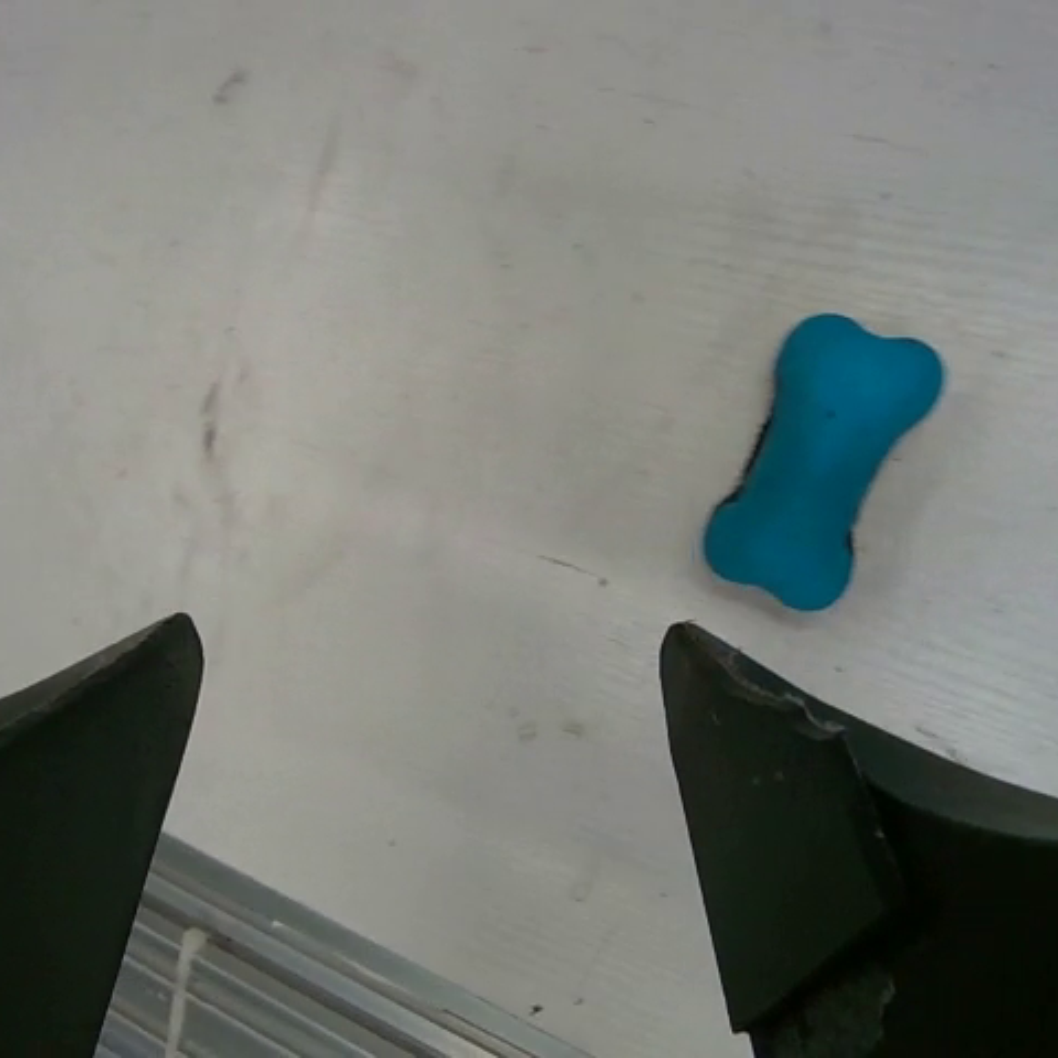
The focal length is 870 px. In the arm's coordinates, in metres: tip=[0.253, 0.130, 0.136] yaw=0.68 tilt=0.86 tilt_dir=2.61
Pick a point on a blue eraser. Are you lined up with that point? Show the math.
Blue eraser: at (823, 457)
Going straight down, the gripper lands at: (601, 562)
Offset right in the image ≈ 0.062 m
Offset up in the image ≈ 0.032 m
Image right, in the arm's axes = (cos(yaw), sin(yaw)) = (cos(0.68), sin(0.68)) = (0.778, 0.629)
Image up, in the arm's axes = (-sin(yaw), cos(yaw)) = (-0.629, 0.778)
Move = offset right × image right + offset up × image up = 0.062 × (0.778, 0.629) + 0.032 × (-0.629, 0.778) = (0.028, 0.064) m
Goal = tip + move = (0.253, 0.130) + (0.028, 0.064) = (0.281, 0.194) m
Distance to move = √(0.028² + 0.064²) = 0.070 m
Lined up (within 0.02 m)? 0.070 ≥ 0.02, so no
